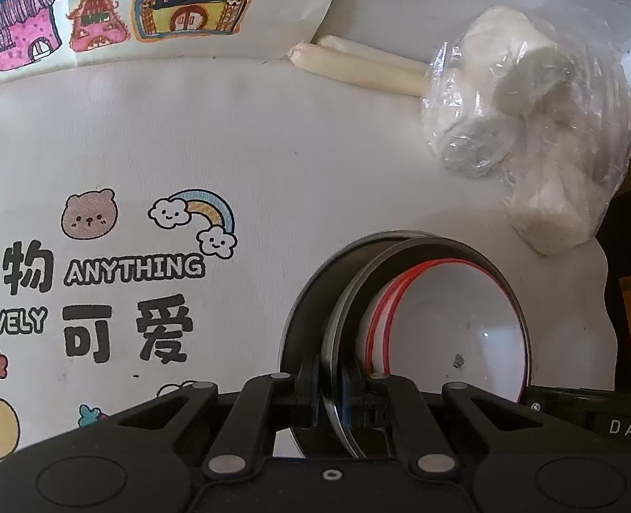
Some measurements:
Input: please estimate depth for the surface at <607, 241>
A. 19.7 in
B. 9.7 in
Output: A
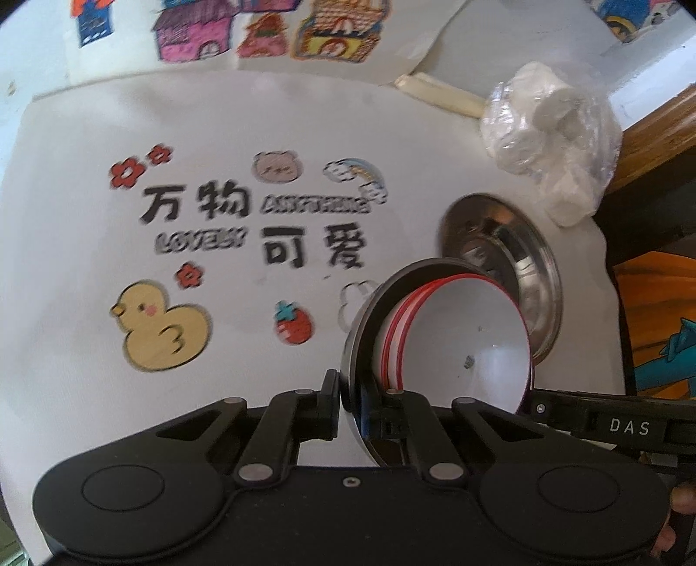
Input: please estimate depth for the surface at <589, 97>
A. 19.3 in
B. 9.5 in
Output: B
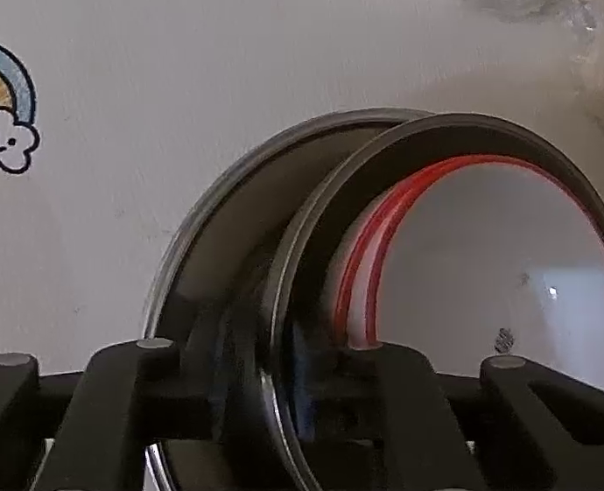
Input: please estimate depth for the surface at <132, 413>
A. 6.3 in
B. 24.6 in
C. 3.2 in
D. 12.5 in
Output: C
